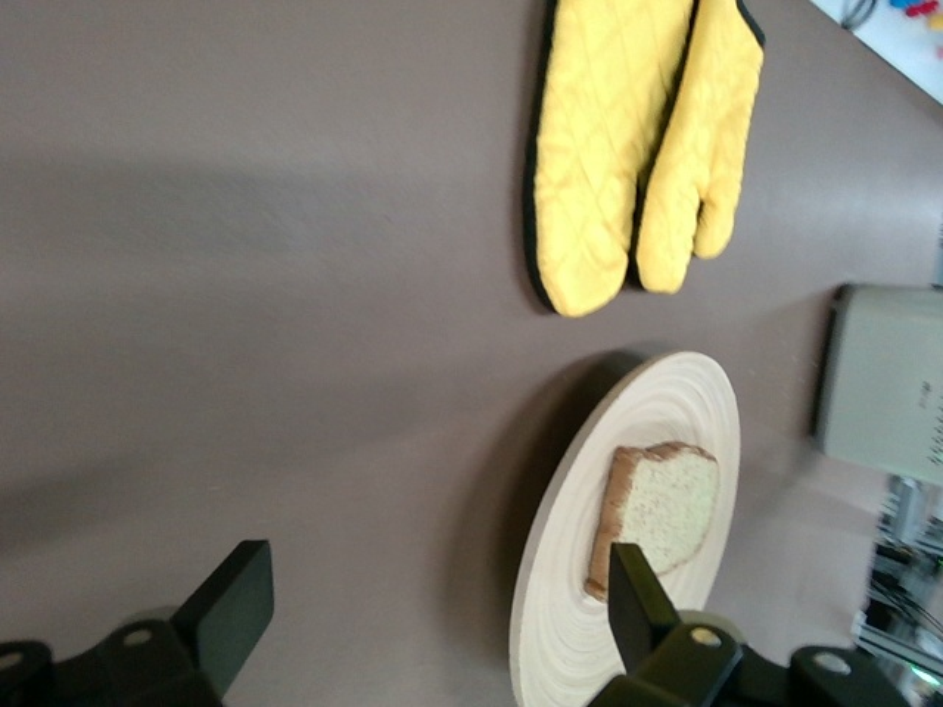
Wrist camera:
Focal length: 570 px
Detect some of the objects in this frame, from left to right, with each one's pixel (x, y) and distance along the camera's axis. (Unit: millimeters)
- white round plate: [563, 651], 392 mm
- yellow oven mitt: [612, 71], 335 mm
- white bread slice: [662, 498], 404 mm
- yellow oven mitt: [693, 192], 403 mm
- gray plastic box: [881, 401], 749 mm

